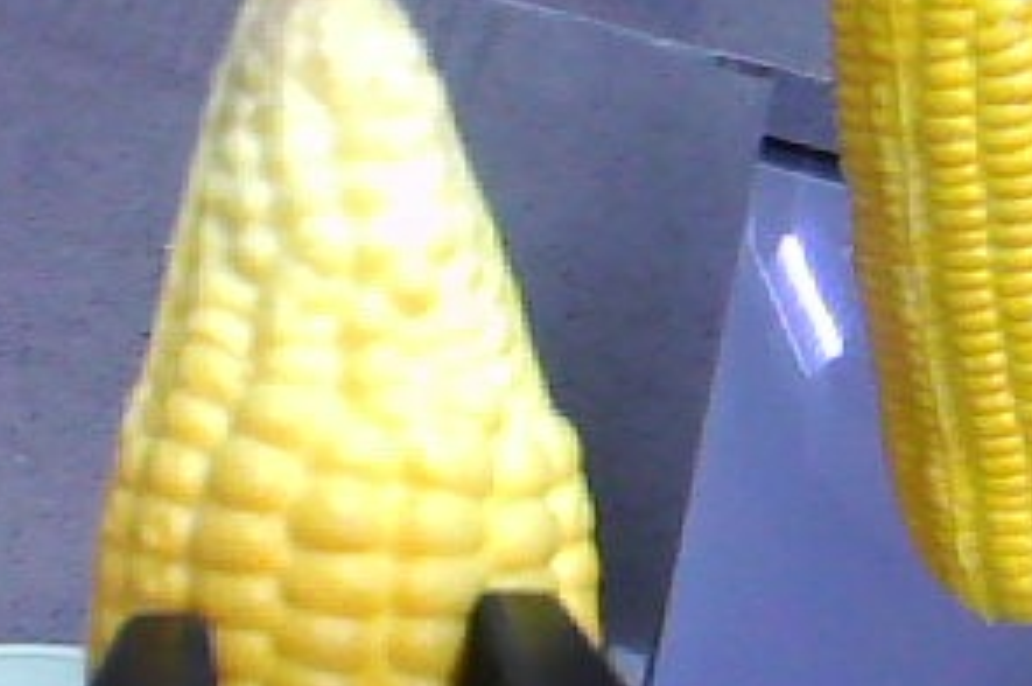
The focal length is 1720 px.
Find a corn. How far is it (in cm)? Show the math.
Location: (344, 460)
Edge pixels: (98, 560), (593, 603)
Size in pixels = √((593 - 98)² + (603 - 560)²) = 497 px
Physical size ≈ 3.4 cm
Distance = focal length × physical size / size in pixels = 1720 × 3.4 / 497 = 11.8 cm
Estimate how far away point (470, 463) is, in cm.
11.3
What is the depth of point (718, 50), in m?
0.826
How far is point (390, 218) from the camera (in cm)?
11.6
